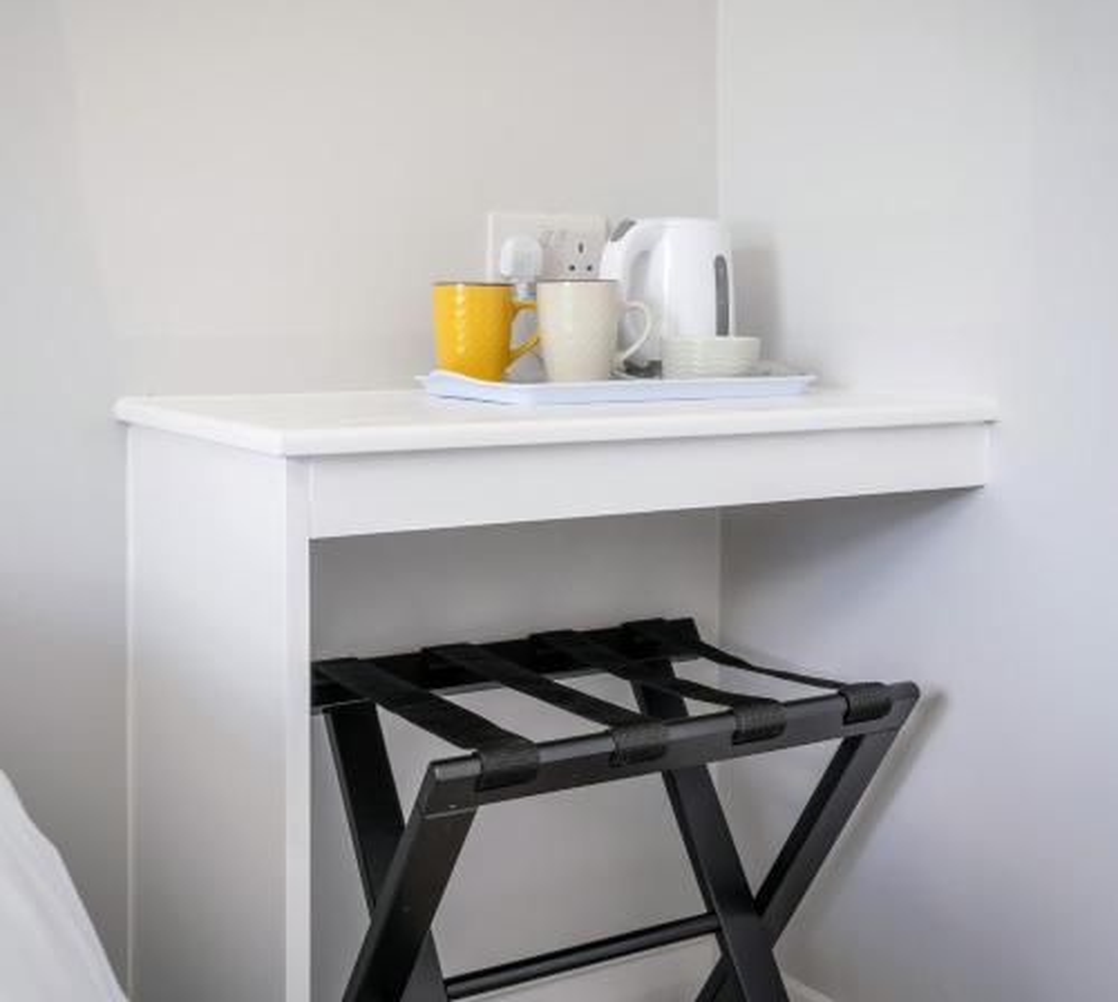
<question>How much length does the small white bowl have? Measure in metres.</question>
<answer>Around 0.10 metres</answer>
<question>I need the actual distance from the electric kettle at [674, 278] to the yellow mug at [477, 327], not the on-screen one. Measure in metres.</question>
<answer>Around 0.23 metres</answer>
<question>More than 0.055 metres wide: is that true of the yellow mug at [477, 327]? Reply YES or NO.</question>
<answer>YES</answer>
